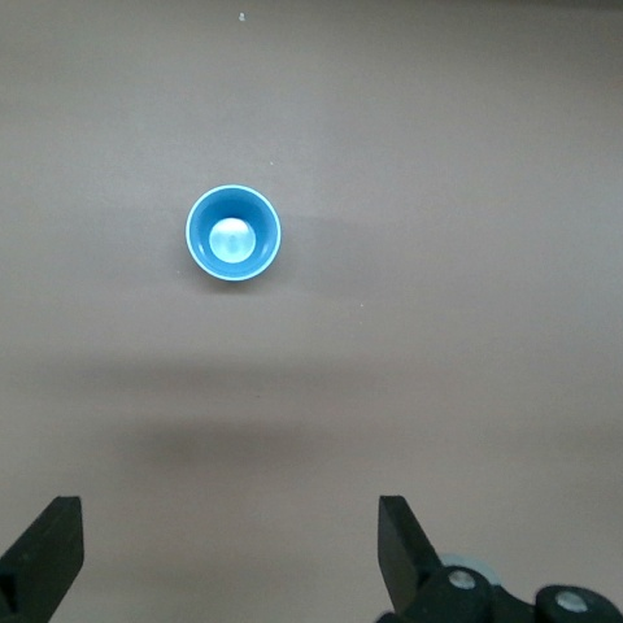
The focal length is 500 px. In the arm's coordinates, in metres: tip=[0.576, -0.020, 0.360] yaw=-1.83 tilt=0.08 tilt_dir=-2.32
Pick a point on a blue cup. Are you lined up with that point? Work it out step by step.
Blue cup: pixel (231, 232)
Going straight down, the gripper lands at: (229, 331)
Gap right in the image: about 0.006 m
Gap up in the image: about 0.104 m
Image right, in the arm's axes = (cos(yaw), sin(yaw)) = (cos(-1.83), sin(-1.83)) = (-0.256, -0.967)
Image up, in the arm's axes = (-sin(yaw), cos(yaw)) = (0.967, -0.256)
Move = gap right * image right + gap up * image up = 0.006 * (-0.256, -0.967) + 0.104 * (0.967, -0.256) = (0.099, -0.032) m
Goal = tip + move = (0.576, -0.020) + (0.099, -0.032) = (0.675, -0.052) m
Distance to move = sqrt(0.099^2 + (-0.032)^2) = 0.104 m
Lined up (within 0.02 m)? 0.104 >= 0.02, so no
